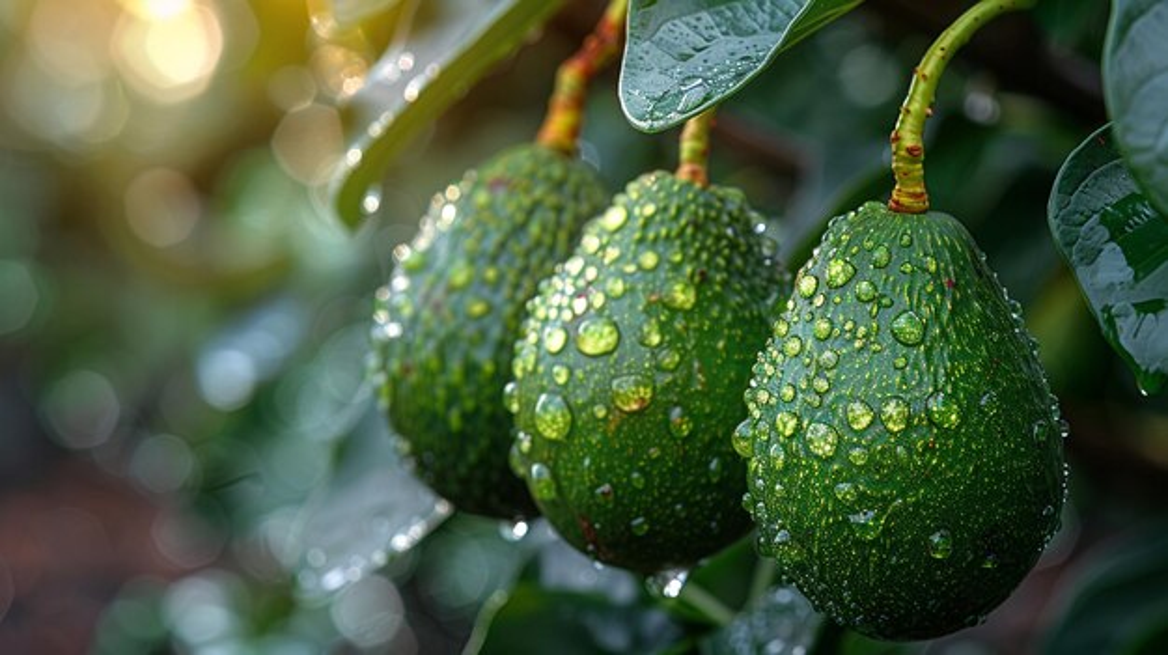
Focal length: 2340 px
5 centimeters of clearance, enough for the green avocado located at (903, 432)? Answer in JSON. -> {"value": false}
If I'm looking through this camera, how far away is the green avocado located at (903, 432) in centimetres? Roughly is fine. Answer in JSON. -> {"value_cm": 54}
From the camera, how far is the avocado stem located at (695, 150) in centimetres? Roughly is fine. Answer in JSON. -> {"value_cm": 63}
